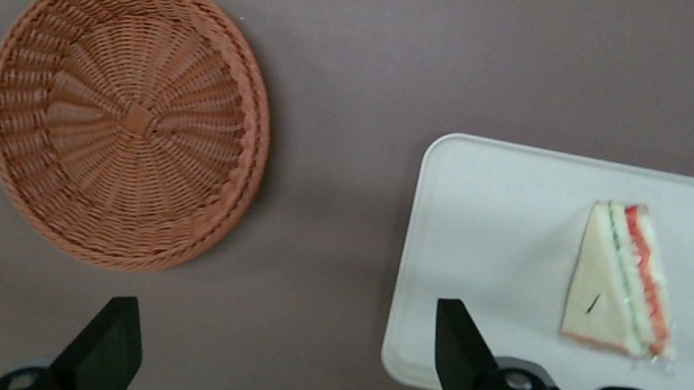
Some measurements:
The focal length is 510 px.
how far is it the cream tray at (x=496, y=215) to the reddish-brown wicker basket at (x=123, y=116)
Tell me briefly.
approx 39.7 cm
From end to end, how long is the sandwich? Answer in a sentence.
It comes to about 14.9 cm.
How far off is the sandwich from whoever took this picture? Tell me briefly.
Approximately 49.6 cm.
